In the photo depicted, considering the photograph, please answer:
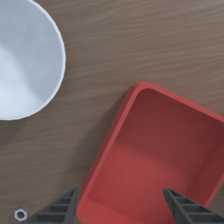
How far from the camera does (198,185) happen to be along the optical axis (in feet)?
0.932

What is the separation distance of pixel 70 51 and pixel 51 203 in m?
0.197

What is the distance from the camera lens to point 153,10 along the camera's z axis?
10.50 inches

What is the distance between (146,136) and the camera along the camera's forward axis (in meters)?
0.289

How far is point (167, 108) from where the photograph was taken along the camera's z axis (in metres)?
0.283

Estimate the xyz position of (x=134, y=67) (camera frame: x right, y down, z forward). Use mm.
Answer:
(27, -54, 277)

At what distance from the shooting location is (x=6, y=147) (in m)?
0.290

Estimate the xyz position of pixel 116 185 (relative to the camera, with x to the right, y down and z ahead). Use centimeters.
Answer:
(0.6, 9.7, 29.9)

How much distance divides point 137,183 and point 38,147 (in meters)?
0.138

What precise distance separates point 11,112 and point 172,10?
221 millimetres

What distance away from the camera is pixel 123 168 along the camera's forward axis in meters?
0.295

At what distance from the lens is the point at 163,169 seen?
29.7cm

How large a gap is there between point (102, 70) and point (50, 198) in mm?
185

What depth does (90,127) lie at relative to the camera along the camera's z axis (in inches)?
11.35

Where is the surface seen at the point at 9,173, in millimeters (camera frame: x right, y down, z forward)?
(-136, 82, 296)

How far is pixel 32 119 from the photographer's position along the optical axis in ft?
0.935

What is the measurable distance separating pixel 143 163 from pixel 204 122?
0.092m

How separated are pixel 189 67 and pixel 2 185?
0.286 m
